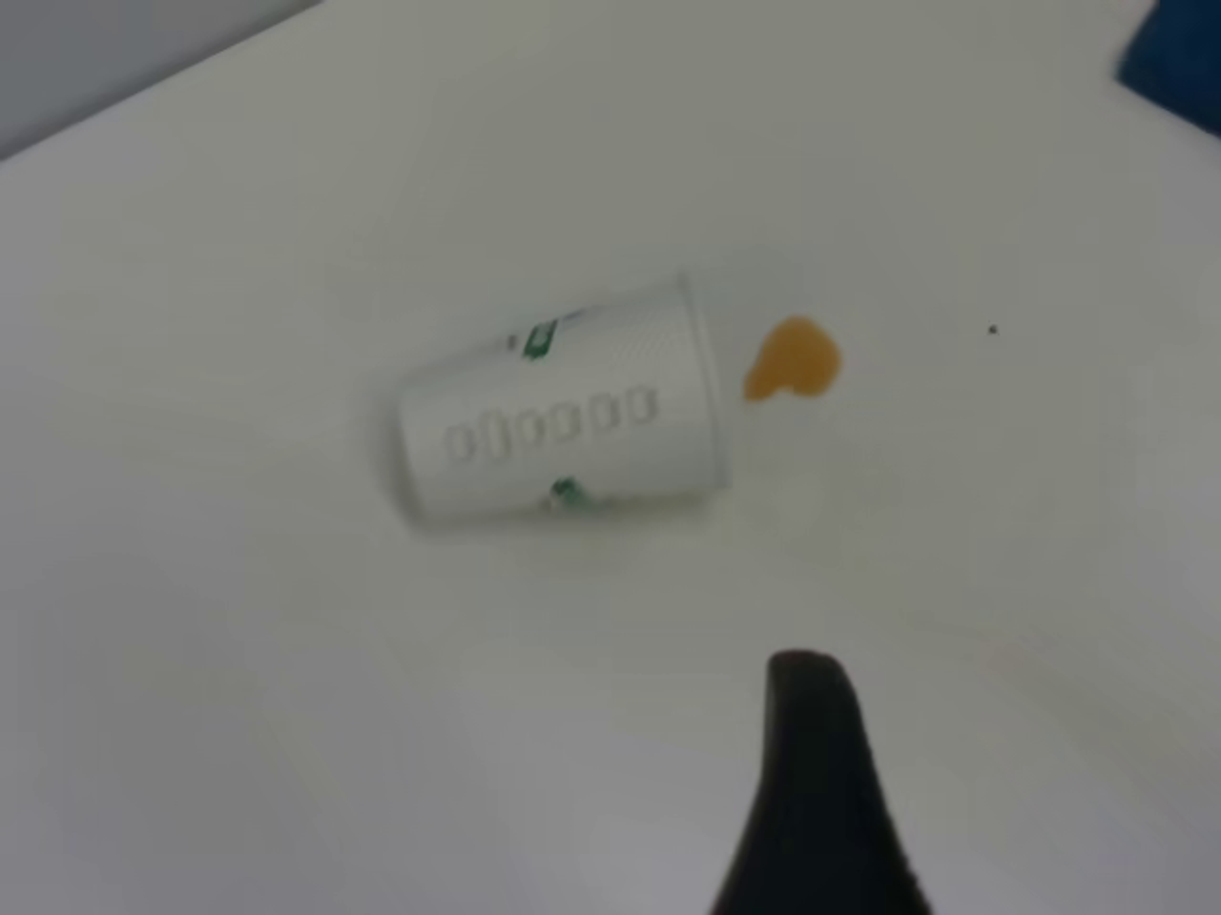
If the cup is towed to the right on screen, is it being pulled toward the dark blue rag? Yes
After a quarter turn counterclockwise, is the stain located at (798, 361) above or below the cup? Above
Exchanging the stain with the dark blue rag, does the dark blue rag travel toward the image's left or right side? Left
